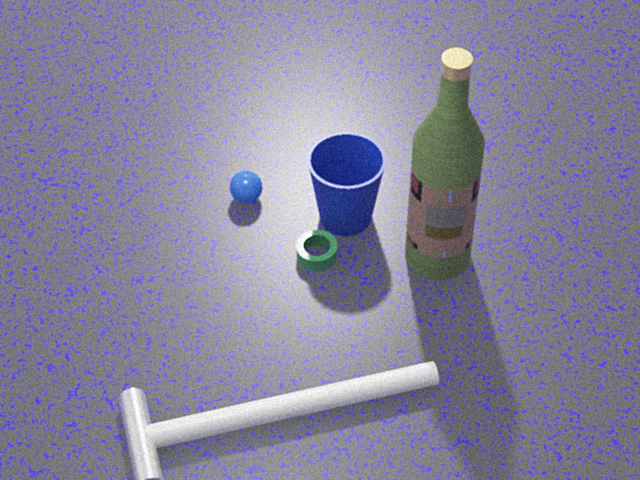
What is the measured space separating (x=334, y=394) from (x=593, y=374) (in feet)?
0.93

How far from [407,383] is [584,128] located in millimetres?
469

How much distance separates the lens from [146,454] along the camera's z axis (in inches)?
51.91

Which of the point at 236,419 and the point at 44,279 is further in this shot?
the point at 44,279

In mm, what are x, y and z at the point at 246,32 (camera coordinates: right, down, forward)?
(-100, -281, 1780)

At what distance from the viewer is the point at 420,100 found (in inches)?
66.61

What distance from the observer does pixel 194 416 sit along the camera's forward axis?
4.430 ft

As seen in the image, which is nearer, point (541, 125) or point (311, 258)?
point (311, 258)

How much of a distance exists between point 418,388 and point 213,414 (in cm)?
21.9

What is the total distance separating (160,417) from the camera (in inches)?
54.27

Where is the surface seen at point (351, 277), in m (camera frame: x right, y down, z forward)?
(0.036, 0.043, 1.501)

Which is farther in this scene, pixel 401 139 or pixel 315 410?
pixel 401 139

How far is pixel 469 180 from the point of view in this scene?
1.38m

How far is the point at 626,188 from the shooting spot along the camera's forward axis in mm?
1590

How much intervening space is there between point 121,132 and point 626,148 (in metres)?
0.63

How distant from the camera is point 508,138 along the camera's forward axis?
1646mm

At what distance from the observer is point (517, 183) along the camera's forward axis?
159.6cm

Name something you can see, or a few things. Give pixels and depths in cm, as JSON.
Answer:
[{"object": "ball", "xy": [246, 187], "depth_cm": 154.6}, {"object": "bottle", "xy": [445, 177], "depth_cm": 136.9}]
